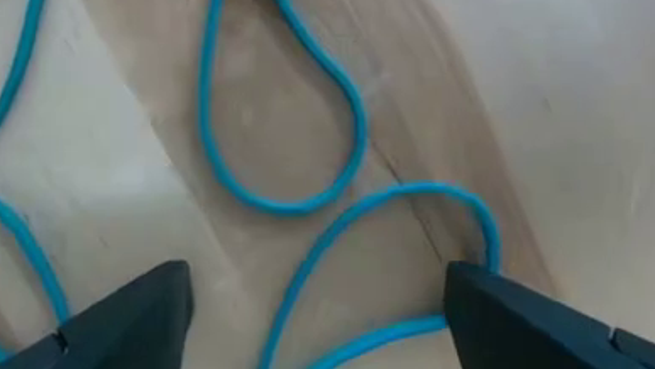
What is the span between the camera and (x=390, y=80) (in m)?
0.100

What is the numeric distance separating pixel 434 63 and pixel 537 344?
0.164ft

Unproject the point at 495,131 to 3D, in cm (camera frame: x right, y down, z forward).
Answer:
(3.0, -1.0, 10.4)

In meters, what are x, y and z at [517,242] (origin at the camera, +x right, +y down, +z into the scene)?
(0.035, 0.011, 0.107)

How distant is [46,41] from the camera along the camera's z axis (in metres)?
0.090

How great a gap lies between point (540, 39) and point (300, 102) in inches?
1.78

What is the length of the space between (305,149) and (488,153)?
0.034 m

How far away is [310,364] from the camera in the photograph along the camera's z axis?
10.3cm

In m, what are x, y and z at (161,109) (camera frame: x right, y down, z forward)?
(-0.029, -0.013, 0.094)

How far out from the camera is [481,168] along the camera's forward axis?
10.5cm

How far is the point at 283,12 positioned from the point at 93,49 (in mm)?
33

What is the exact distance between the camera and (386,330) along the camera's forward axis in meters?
0.104

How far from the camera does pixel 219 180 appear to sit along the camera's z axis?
0.318ft

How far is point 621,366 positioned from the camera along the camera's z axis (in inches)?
2.71

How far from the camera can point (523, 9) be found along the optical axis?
0.103 metres

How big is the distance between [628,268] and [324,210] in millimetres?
61

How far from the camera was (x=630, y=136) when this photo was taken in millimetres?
109

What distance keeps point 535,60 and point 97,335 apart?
0.087m
